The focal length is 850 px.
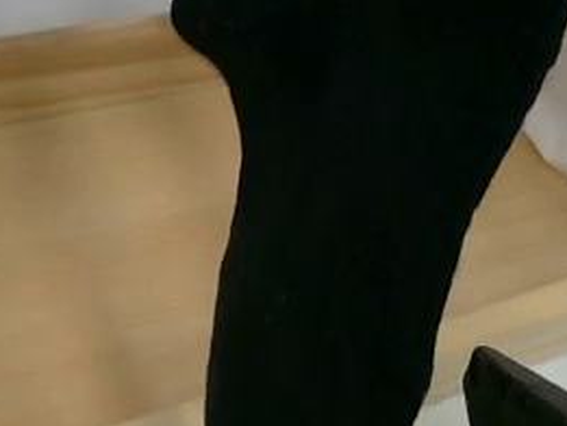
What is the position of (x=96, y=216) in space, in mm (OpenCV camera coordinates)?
(-93, 2, 418)

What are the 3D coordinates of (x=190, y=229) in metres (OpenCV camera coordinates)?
(-0.047, 0.008, 0.426)

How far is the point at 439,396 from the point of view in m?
0.389

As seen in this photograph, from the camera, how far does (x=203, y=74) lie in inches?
19.25

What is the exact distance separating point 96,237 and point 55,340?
61 millimetres

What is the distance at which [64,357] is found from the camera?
0.363m

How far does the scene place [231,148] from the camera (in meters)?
0.468

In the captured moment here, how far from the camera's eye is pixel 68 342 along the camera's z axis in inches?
14.51

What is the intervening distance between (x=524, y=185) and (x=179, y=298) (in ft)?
0.723

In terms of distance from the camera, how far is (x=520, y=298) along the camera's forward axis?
37.9cm

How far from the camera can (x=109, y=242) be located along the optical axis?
409 mm

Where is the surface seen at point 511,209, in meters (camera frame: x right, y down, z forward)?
(0.126, -0.001, 0.485)

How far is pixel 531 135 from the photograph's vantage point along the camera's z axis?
0.523 meters

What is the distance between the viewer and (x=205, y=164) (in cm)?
45.7
